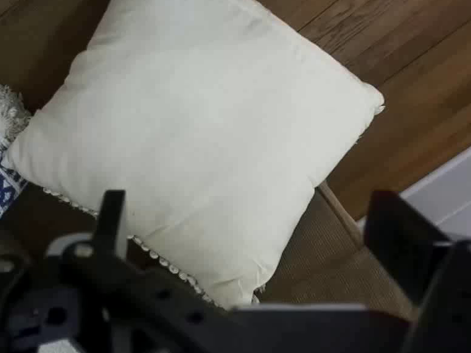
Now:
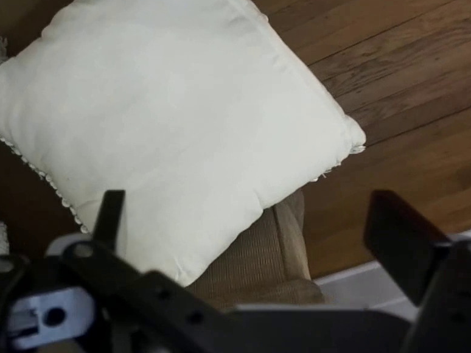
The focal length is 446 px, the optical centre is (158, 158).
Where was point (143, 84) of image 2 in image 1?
[185, 107]
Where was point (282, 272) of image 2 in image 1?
[350, 242]
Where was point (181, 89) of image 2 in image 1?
[221, 102]
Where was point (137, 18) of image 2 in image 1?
[161, 46]
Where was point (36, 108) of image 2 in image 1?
[84, 156]
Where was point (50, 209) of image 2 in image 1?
hidden
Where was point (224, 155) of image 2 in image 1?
[274, 153]
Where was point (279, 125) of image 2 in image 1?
[315, 111]
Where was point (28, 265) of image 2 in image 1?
on the gripper
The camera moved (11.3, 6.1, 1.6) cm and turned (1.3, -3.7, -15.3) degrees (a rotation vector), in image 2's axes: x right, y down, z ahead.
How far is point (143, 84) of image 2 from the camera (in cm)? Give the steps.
Match in image 1: (185, 107)
Lens distortion: small
With the camera's turn undone = (185, 107) rotated by (-1.3, 3.7, 15.3) degrees = (225, 130)
Parallax in x = 225 − 143 = 82 px
Pixels from centre = 225 − 158 = 67 px
Depth = (focal length × move right − pixels from centre × move ahead) / parallax = (446 × 11.3 − 67 × 1.6) / 82 = (5039.8 − 107.2) / 82 = 4932.6 / 82 = 60.2 cm
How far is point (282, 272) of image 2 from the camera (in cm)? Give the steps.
Match in image 1: (350, 242)
Lens distortion: small
With the camera's turn undone = (350, 242) rotated by (-1.3, 3.7, 15.3) degrees = (354, 308)
Parallax in x = 354 − 282 = 72 px
Pixels from centre = 354 − 158 = 196 px
Depth = (focal length × move right − pixels from centre × move ahead) / parallax = (446 × 11.3 − 196 × 1.6) / 72 = (5039.8 − 313.6) / 72 = 4726.2 / 72 = 65.6 cm
